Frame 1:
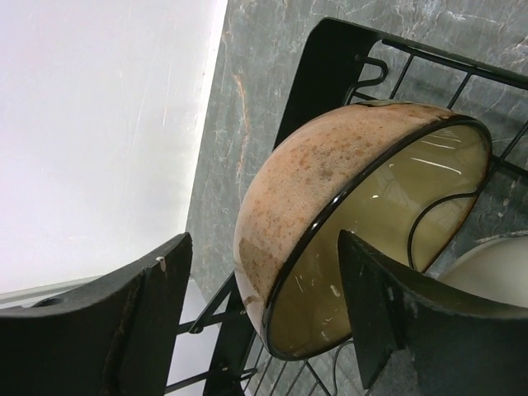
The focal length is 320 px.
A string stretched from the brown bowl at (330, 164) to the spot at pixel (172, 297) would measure 73 mm.
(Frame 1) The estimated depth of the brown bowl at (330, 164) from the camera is 101 mm.
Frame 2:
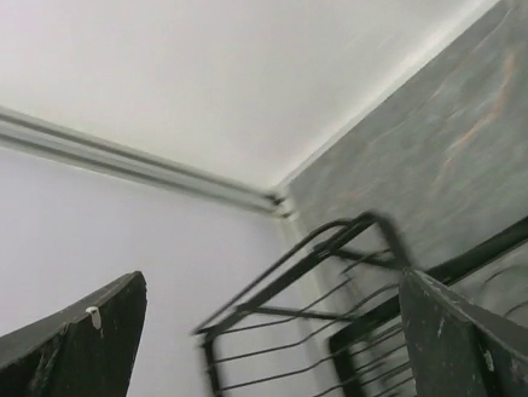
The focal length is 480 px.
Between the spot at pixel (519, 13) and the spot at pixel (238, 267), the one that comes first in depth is the spot at pixel (519, 13).
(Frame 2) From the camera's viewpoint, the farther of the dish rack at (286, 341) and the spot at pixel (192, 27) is the dish rack at (286, 341).
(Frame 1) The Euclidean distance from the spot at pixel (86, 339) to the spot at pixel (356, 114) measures 102 mm.
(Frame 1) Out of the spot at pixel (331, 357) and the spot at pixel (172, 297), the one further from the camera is the spot at pixel (331, 357).
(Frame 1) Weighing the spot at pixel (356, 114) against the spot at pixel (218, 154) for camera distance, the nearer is the spot at pixel (356, 114).
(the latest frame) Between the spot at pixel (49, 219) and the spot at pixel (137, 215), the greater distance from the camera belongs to the spot at pixel (137, 215).
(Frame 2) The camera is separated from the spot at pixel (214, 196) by 692 mm.
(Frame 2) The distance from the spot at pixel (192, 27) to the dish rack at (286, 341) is 393 mm.
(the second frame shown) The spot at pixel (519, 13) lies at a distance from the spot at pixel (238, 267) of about 451 mm.
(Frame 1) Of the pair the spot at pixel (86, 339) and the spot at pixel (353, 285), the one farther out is the spot at pixel (353, 285).
